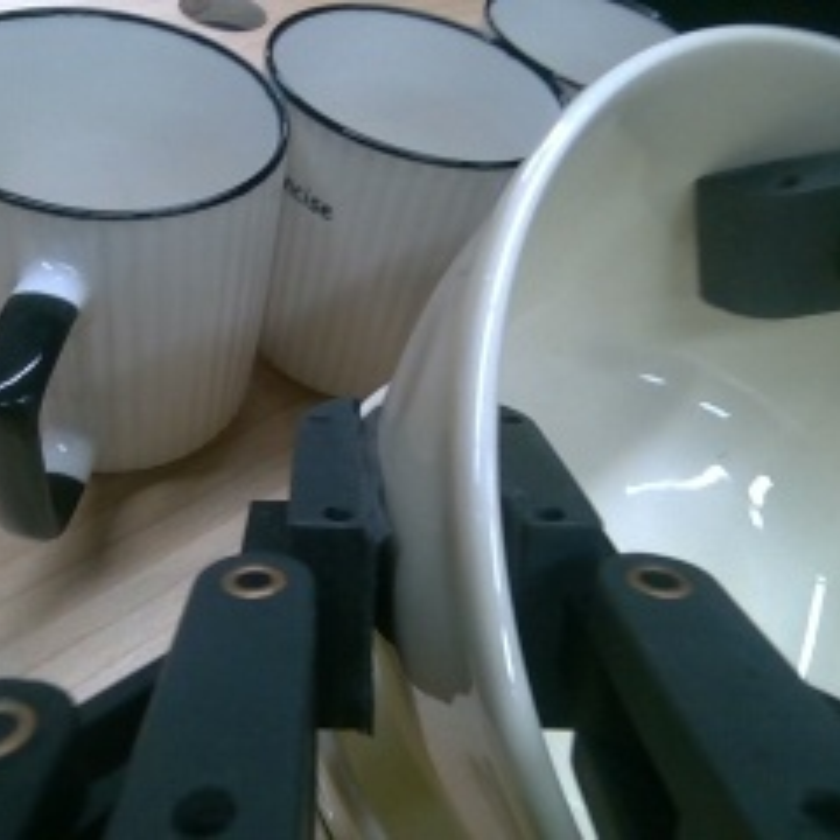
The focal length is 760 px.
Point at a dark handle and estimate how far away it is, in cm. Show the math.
Pixel: (33, 495)
Endpoints: (18, 288), (28, 537)
Apparent size = sqrt((28 - 18)**2 + (537 - 288)**2) = 249 px
Physical size ~ 5.4 cm
Distance = focal length * physical size / apparent size = 760 * 5.4 / 249 = 16.5 cm
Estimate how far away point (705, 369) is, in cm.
15.2
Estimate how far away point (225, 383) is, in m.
0.210
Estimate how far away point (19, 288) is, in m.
0.151
